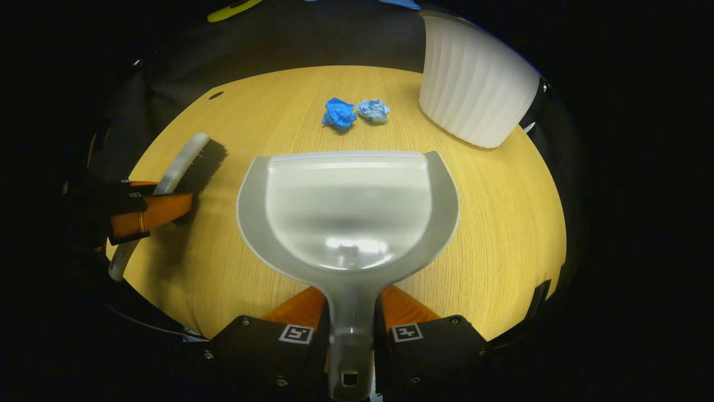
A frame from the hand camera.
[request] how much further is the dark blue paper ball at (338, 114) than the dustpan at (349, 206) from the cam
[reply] 2.7 cm
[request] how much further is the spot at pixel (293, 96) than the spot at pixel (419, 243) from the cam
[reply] 10.7 cm
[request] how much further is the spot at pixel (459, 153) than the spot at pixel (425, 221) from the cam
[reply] 5.6 cm
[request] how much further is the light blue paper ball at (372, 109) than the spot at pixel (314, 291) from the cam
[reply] 10.0 cm
